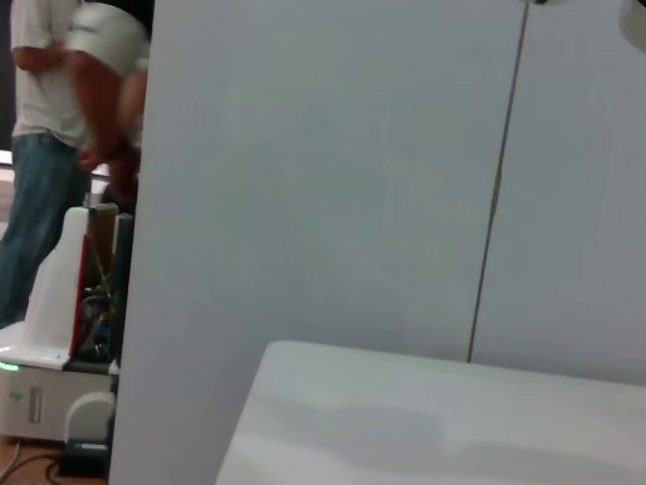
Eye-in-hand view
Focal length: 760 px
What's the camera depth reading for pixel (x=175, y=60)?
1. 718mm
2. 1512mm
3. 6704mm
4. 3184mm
1. 718mm
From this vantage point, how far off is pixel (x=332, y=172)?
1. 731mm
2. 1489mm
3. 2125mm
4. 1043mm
1. 731mm
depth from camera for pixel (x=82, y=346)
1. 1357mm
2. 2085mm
2. 2085mm
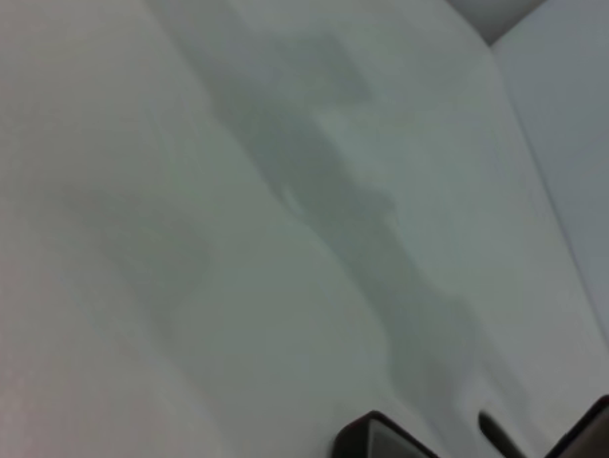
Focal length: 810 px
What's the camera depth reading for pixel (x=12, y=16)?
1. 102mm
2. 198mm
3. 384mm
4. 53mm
2. 198mm
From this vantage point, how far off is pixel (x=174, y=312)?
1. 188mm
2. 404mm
1. 188mm
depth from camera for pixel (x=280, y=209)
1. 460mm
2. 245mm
2. 245mm
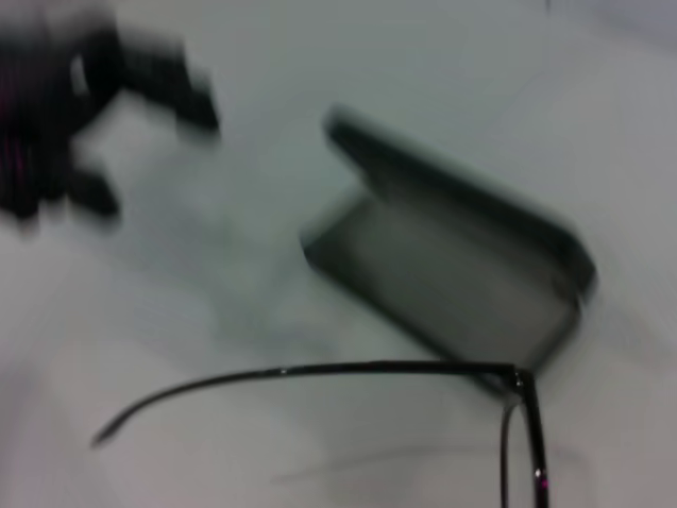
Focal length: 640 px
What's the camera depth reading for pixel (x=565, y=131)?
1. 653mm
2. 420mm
2. 420mm
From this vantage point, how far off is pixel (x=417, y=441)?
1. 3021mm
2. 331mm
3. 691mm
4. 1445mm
2. 331mm
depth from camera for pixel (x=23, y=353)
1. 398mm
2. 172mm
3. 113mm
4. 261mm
1. 398mm
